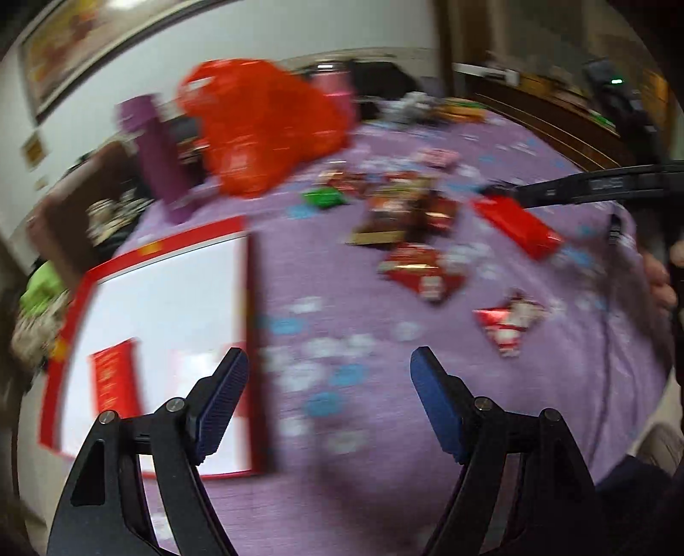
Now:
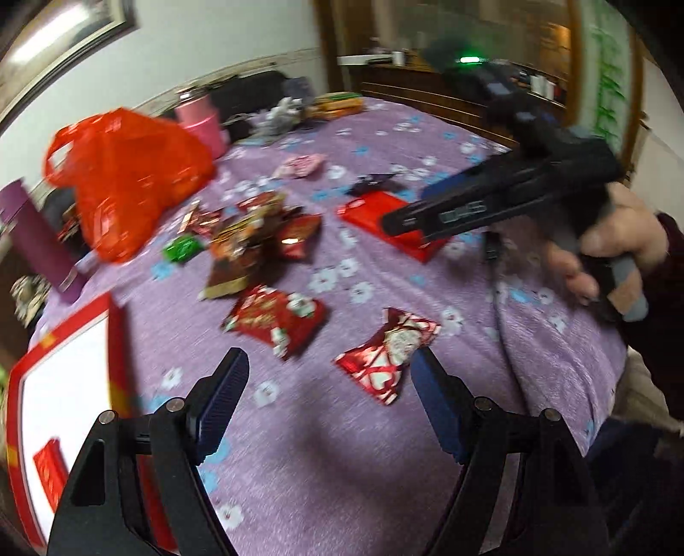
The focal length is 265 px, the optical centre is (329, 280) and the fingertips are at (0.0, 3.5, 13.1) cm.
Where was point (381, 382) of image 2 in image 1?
[510, 337]
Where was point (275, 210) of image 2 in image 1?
[429, 186]
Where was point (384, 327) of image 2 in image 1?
[509, 300]
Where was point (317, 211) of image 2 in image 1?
[453, 198]
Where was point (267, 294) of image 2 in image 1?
[421, 250]
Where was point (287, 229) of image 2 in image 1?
[430, 204]
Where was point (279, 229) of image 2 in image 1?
[424, 203]
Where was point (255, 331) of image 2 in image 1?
[405, 277]
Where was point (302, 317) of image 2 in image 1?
[447, 275]
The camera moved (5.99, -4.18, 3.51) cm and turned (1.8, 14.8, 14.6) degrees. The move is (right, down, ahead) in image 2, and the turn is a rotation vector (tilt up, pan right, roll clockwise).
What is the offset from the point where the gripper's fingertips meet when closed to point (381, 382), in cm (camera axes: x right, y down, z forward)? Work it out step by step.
Match in image 1: (510, 337)
Lens distortion: large, but it has little effect on this depth
With the camera's turn undone = (510, 337) rotated by (-1.8, -14.8, -14.6) degrees = (432, 304)
Shift in y = 304 − 382 = -78 px
Pixels from centre = 304 − 280 = 24 px
Depth = (focal length × move down − pixels from centre × move ahead) ÷ shift = (265 × (-4.18) − 24 × 3.51) ÷ (-78) = (-1107.7 − 84.24) ÷ (-78) = -1191.94 ÷ (-78) = 15.3 cm
Right of the camera ≈ 3.2 cm
Down from the camera ≈ 6.3 cm
Offset = (right, down, depth) − fingertips = (3.2, 6.3, 15.3) − (0.0, 3.5, 13.1) = (3.2, 2.8, 2.2) cm
Between the fingers? no
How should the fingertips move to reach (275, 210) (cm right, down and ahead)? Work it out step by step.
Match in image 1: (429, 186)
Lens distortion: too large to triangulate
Depth ≈ 22.8 cm
Right of the camera ≈ -4.8 cm
Down from the camera ≈ -6.2 cm
Offset = (right, down, depth) − fingertips = (-4.8, -6.2, 22.8) − (0.0, 3.5, 13.1) = (-4.8, -9.7, 9.7) cm
Between the fingers? no
